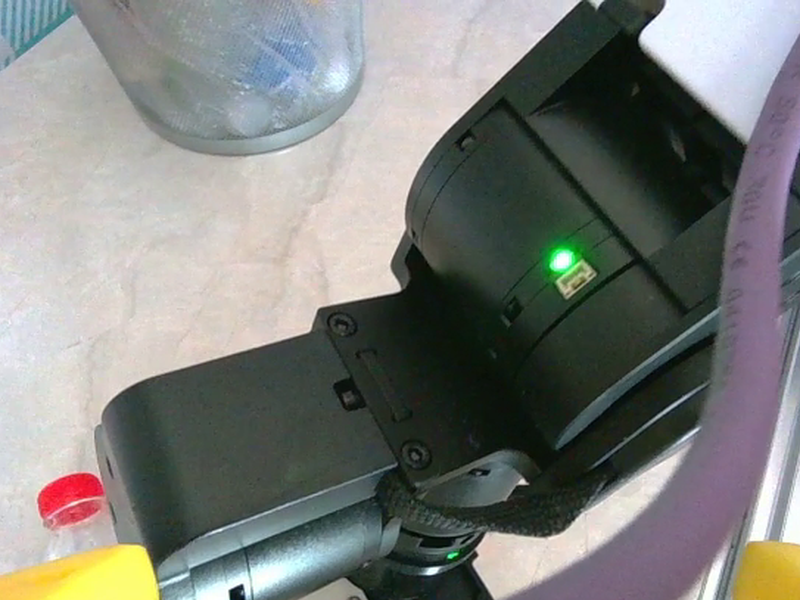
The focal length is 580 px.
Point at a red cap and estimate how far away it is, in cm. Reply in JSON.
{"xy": [69, 500], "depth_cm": 32.0}
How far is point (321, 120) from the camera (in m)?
0.495
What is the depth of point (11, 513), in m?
0.357
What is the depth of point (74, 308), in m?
0.421
